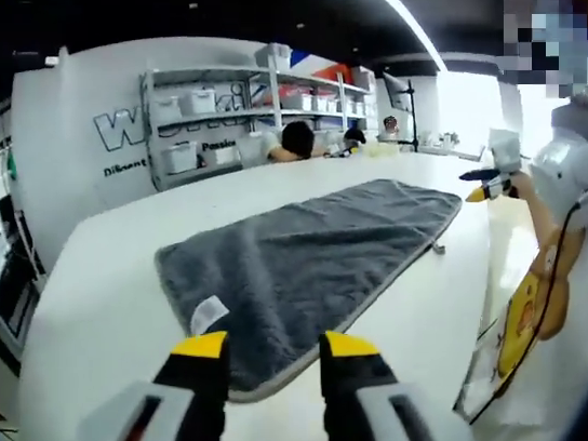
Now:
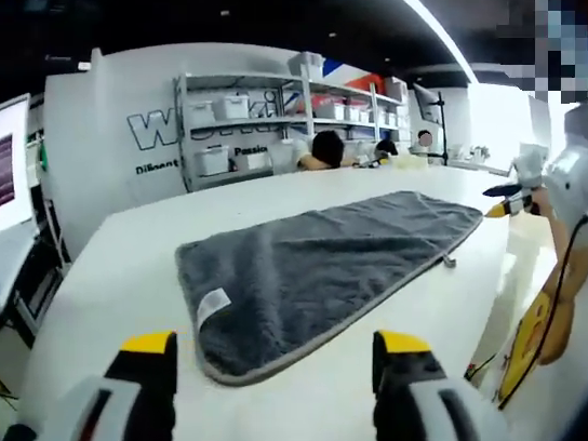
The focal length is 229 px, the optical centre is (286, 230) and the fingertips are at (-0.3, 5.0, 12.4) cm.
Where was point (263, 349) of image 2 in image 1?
[271, 358]
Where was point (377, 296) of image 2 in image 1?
[376, 289]
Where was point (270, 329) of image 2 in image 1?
[275, 335]
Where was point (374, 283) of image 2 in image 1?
[370, 275]
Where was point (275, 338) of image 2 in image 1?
[281, 345]
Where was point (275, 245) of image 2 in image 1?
[259, 243]
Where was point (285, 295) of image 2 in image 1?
[281, 296]
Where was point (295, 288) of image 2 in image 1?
[289, 286]
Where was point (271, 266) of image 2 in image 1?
[260, 265]
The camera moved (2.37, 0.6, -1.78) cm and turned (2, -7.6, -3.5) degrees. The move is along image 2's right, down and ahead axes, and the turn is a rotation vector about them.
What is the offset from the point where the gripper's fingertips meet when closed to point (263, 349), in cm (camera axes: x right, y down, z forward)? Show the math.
Match in image 1: (271, 358)
Lens distortion: large, but it mostly cancels out here
Without the rotation = (271, 358) rotated by (-2, 7.6, 3.5) degrees = (293, 368)
Shift in x = 293 - 263 = 30 px
Pixels from centre = 293 - 286 = 7 px
Depth = (focal length × move right - pixels from centre × move ahead) / shift = (229 × 2.37 - 7 × (-1.78)) / 30 = (542.73 - (-12.46)) / 30 = 555.19 / 30 = 18.5 cm
Right of the camera ≈ -2.0 cm
Down from the camera ≈ 10.7 cm
Offset = (right, down, depth) - fingertips = (-2.0, 10.7, 18.5) - (-0.3, 5.0, 12.4) = (-1.7, 5.7, 6.1) cm
Between the fingers? no
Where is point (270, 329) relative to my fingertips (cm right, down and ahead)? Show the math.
Match in image 1: (275, 335)
Lens distortion: small
Without the rotation = (275, 335) rotated by (-2, 7.6, 3.5) degrees = (299, 345)
Shift in x = 299 - 270 = 29 px
Pixels from centre = 299 - 286 = 13 px
Depth = (focal length × move right - pixels from centre × move ahead) / shift = (229 × 2.37 - 13 × (-1.78)) / 29 = (542.73 - (-23.14)) / 29 = 565.87 / 29 = 19.5 cm
Right of the camera ≈ -1.4 cm
Down from the camera ≈ 9.0 cm
Offset = (right, down, depth) - fingertips = (-1.4, 9.0, 19.5) - (-0.3, 5.0, 12.4) = (-1.1, 4.0, 7.1) cm
Between the fingers? no
